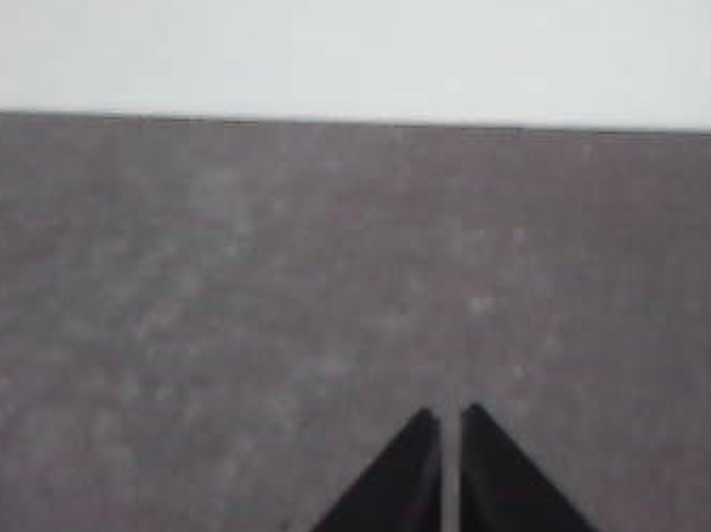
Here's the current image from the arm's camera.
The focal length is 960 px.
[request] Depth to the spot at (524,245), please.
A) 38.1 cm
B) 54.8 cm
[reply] B) 54.8 cm
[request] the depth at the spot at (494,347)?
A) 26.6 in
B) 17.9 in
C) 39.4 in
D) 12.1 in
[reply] B) 17.9 in
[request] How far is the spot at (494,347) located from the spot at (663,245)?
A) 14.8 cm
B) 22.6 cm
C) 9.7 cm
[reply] A) 14.8 cm
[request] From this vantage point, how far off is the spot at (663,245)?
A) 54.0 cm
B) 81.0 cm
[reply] A) 54.0 cm
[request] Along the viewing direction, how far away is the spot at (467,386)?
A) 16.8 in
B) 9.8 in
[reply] A) 16.8 in
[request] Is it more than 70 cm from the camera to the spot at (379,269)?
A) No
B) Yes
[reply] A) No
